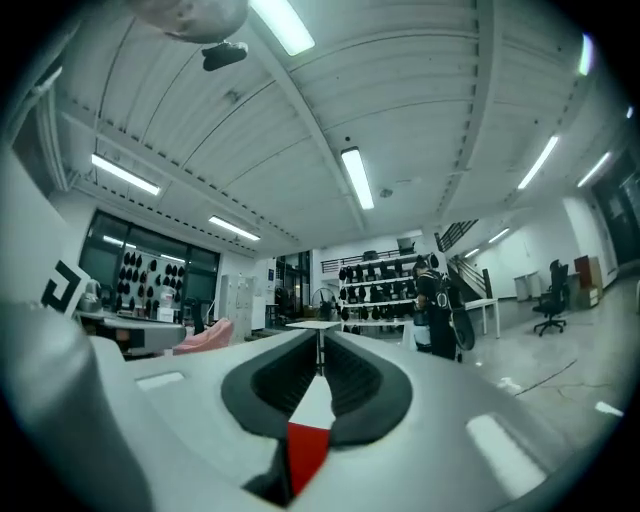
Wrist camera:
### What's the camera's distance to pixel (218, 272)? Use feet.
13.1 feet.

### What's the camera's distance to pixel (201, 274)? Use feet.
11.8 feet.

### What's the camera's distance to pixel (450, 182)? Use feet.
6.9 feet.

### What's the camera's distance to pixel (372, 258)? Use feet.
10.1 feet.

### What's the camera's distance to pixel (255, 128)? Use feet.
4.3 feet.

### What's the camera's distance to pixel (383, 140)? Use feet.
5.1 feet.

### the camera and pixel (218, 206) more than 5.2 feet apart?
Yep.

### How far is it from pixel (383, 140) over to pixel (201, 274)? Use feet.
16.4 feet.

